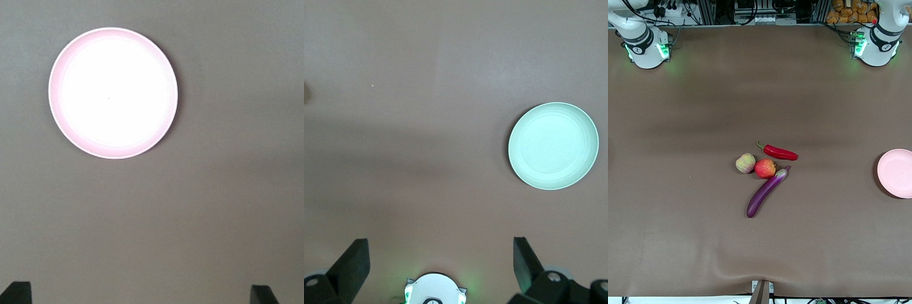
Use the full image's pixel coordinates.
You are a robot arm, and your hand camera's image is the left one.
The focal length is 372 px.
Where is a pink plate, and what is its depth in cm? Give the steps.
Location: (114, 93)
Endpoints: (66, 46), (160, 140)
Size in the image = √((160 - 66)² + (140 - 46)²) = 133 px
Physical size ≈ 20.1 cm
Distance from the camera = focal length × physical size / size in the image = 372 × 20.1 / 133 = 56.2 cm
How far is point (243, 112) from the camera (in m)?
0.59
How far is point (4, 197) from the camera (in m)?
0.64
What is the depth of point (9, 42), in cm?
57.3
